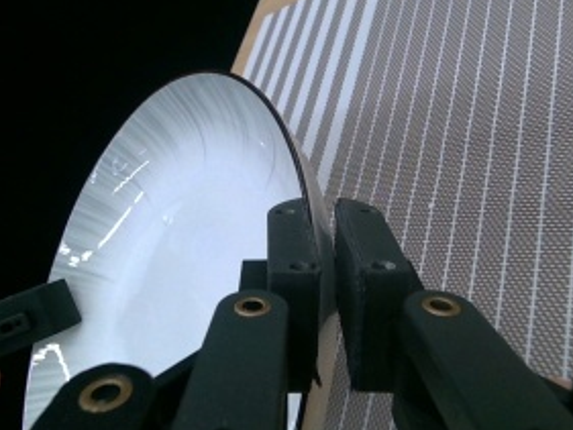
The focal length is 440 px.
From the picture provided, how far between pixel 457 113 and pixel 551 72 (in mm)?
47

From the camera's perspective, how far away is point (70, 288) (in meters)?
0.213

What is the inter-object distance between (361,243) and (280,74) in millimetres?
326

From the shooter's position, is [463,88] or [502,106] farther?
[463,88]

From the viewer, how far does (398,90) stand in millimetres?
277

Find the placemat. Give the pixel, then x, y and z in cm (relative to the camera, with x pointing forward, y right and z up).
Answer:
(488, 149), at (21.8, 9.9, 3.2)

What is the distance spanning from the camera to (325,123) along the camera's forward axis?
312 millimetres

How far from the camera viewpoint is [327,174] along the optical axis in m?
0.289

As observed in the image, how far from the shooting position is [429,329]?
6.5 centimetres

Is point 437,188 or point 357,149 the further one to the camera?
point 357,149

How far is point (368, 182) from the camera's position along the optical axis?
262 millimetres

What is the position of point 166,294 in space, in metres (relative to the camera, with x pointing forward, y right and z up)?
(0.186, -0.050, -0.033)

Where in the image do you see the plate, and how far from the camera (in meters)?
(182, 241), 0.186 meters

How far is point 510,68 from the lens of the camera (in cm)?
22.9

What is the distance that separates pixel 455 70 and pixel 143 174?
182mm

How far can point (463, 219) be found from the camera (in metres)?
0.211

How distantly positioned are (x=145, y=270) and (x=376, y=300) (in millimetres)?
146

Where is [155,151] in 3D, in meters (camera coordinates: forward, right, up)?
(0.195, -0.058, 0.028)

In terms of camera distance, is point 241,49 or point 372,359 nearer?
point 372,359
